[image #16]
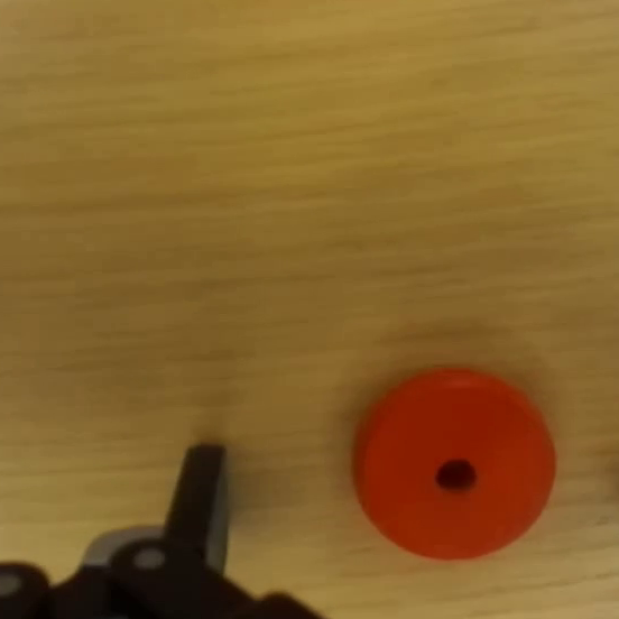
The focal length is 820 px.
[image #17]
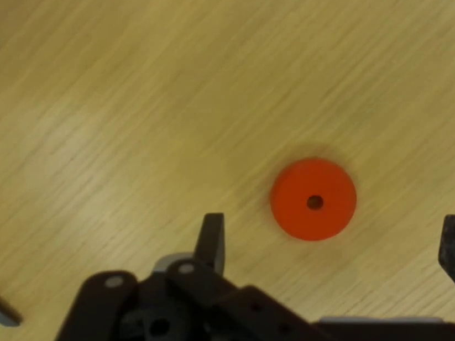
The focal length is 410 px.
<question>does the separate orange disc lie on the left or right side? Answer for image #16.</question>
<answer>right</answer>
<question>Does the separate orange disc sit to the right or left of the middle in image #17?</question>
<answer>right</answer>
